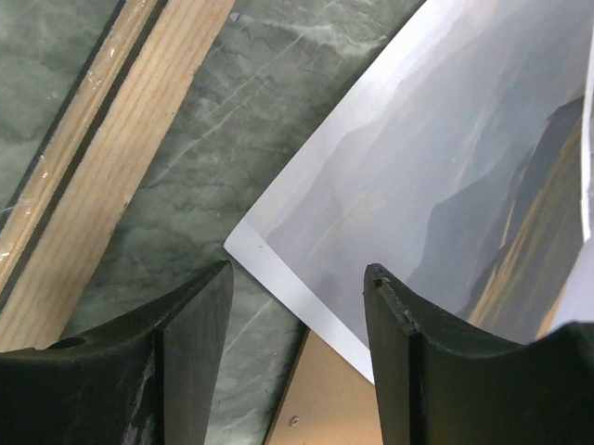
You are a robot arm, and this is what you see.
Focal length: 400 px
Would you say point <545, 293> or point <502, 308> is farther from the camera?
point <545, 293>

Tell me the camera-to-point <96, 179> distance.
9.9 cm

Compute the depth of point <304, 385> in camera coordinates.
20.0 cm

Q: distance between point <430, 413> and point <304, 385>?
14.5 cm

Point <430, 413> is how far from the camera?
6.5 cm

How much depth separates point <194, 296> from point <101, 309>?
2.3 cm

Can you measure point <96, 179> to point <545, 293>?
46.2 cm

